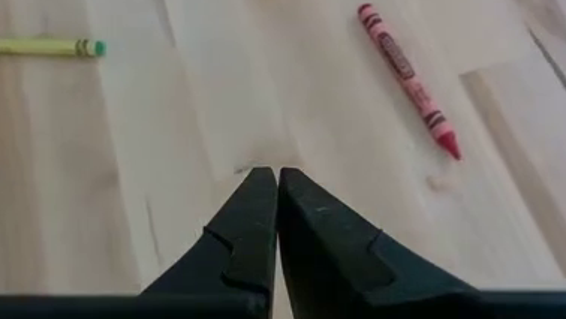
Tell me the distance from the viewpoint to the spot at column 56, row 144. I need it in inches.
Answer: 10 in
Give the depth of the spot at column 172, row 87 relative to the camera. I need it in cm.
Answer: 25 cm
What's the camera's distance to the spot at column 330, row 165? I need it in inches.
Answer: 9 in
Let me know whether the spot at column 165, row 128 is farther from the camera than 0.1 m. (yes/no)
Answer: yes
